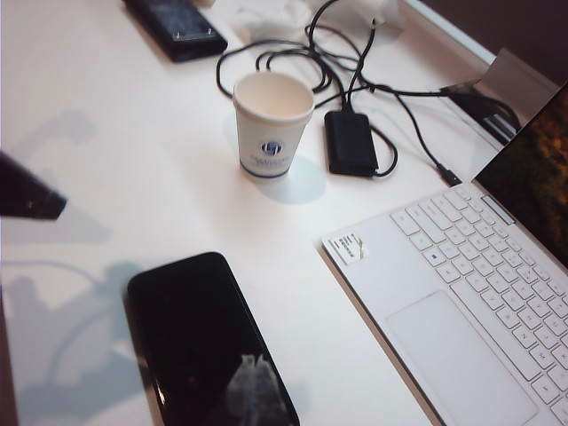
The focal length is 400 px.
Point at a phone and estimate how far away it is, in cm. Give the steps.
Location: (205, 341)
Edge pixels: (144, 383), (259, 331)
Apparent size = sqrt((259 - 144)**2 + (383 - 331)**2) = 126 px
Physical size ~ 8.7 cm
Distance = focal length * physical size / apparent size = 400 * 8.7 / 126 = 27.6 cm
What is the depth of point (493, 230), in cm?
41.8
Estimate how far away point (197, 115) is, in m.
0.473
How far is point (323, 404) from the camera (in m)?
0.292
